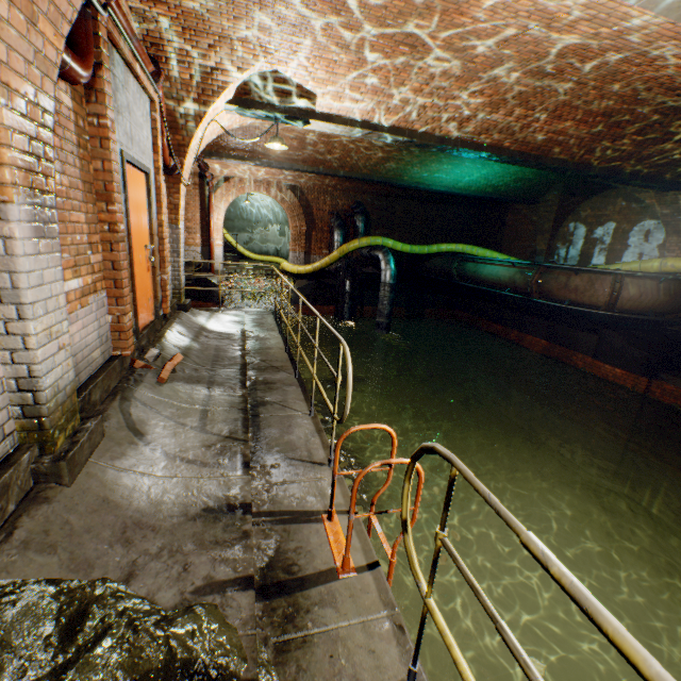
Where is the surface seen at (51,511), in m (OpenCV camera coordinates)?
(-1.75, 1.04, 2.07)

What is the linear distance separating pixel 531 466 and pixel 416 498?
1177 centimetres

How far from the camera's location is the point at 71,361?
2496 mm

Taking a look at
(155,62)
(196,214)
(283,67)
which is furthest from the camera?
(196,214)

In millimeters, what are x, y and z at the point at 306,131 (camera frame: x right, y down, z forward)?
(-861, -5373, 8750)

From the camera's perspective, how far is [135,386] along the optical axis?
373cm

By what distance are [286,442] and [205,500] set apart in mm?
1166

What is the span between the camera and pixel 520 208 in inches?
594

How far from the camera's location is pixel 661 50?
13.3 ft

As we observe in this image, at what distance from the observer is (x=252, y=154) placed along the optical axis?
10562mm

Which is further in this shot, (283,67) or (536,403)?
(536,403)

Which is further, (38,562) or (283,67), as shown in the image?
(283,67)

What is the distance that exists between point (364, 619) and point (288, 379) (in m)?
3.60

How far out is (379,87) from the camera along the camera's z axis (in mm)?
5723

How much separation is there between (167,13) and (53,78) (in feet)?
11.4

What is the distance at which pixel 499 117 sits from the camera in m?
6.48

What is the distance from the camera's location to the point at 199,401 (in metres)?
4.06

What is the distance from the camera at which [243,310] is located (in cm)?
984

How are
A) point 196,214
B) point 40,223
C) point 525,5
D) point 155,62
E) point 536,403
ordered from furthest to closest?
point 196,214
point 536,403
point 155,62
point 525,5
point 40,223

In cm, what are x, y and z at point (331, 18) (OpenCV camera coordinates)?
(-11, -400, 423)

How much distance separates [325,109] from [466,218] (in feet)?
47.3

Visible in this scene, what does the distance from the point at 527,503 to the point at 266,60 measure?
12.7m

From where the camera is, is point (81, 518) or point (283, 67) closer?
point (81, 518)
